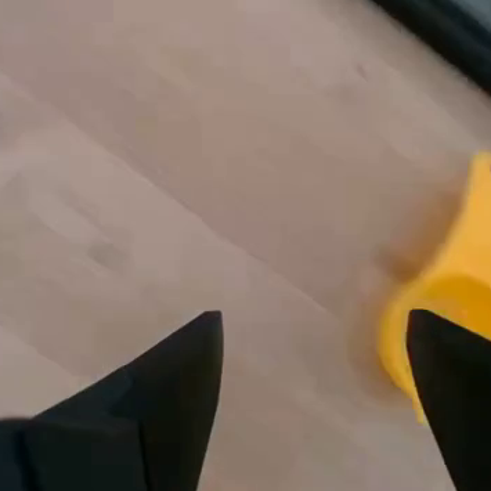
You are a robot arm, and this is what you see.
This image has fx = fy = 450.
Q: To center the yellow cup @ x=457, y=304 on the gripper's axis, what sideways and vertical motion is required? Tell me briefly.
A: Shift 74 millimetres to the right and 38 millimetres down.
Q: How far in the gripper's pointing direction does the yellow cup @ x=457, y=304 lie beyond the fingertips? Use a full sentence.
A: Projected onto the approach axis, the distance from the fingertips to the yellow cup @ x=457, y=304 comes to 86 millimetres.
